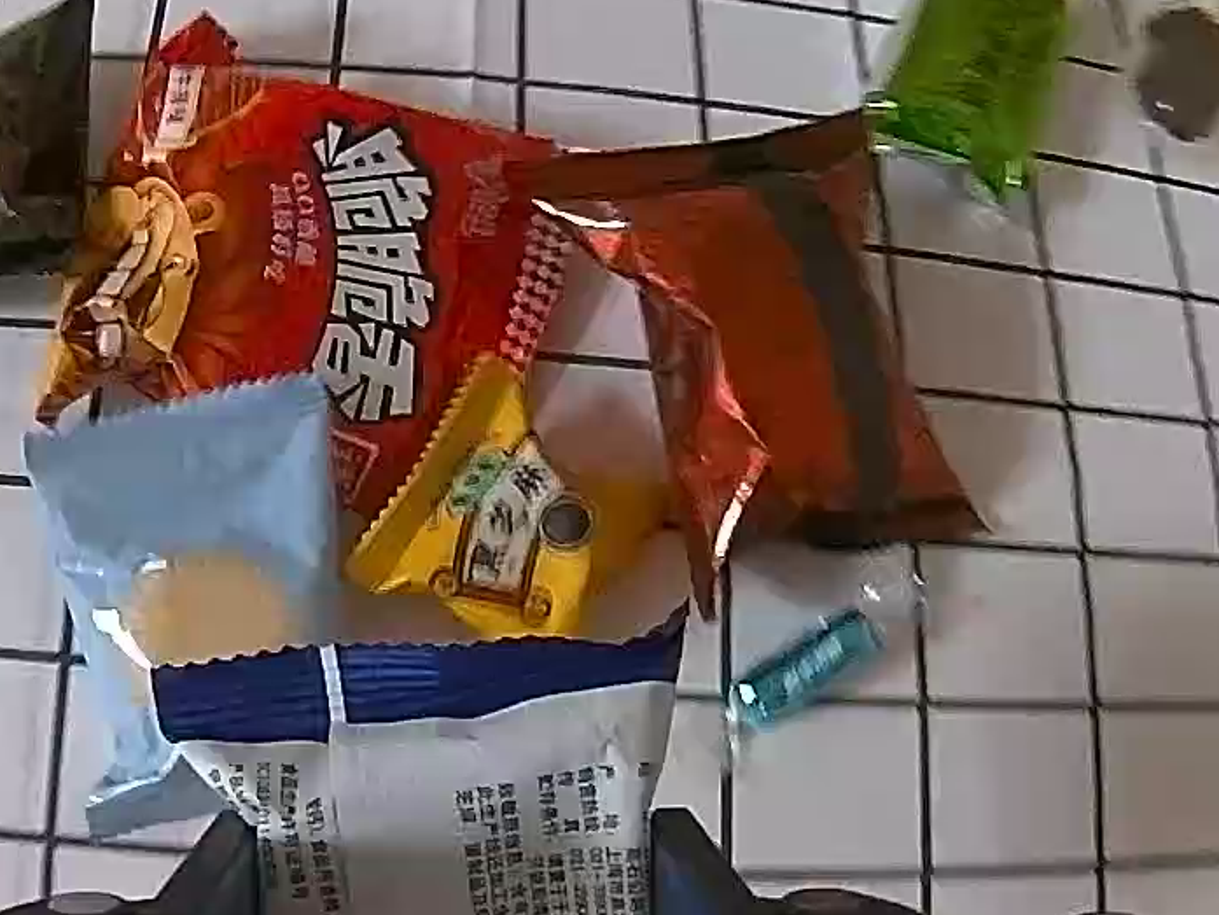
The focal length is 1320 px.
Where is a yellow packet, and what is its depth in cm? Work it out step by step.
Position in the image: (481, 527)
Edges: (417, 463), (591, 578)
Apparent span = sqrt((591 - 417)^2 + (578 - 463)^2) = 209 px
Actual span: about 4.2 cm
Distance = focal length * actual span / apparent span = 1320 * 4.2 / 209 = 26.5 cm
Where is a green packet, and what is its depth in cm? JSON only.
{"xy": [968, 86], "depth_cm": 31.1}
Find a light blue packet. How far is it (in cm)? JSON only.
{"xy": [189, 520], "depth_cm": 25.4}
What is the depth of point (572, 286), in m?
0.303
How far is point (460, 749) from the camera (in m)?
0.139
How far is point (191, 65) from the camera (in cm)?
27.6
